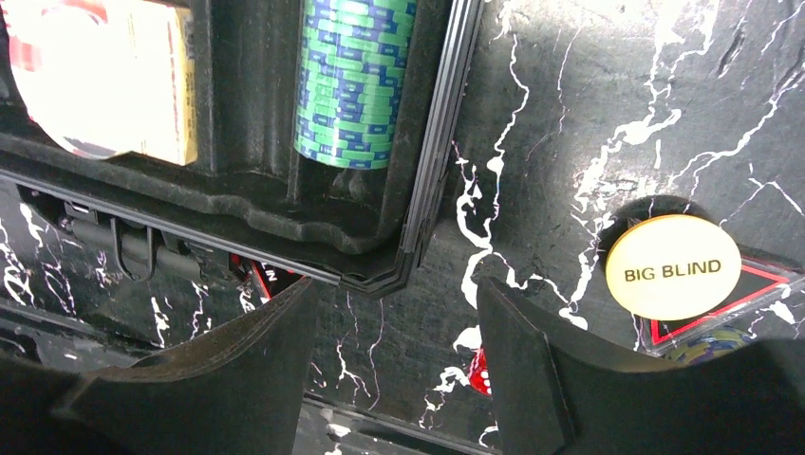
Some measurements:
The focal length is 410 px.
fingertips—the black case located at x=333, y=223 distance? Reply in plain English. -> Approximately 40 mm.
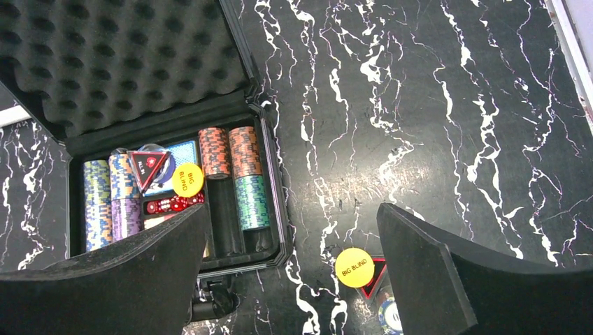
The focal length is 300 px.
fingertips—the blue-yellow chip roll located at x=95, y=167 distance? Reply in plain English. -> Approximately 421 mm.
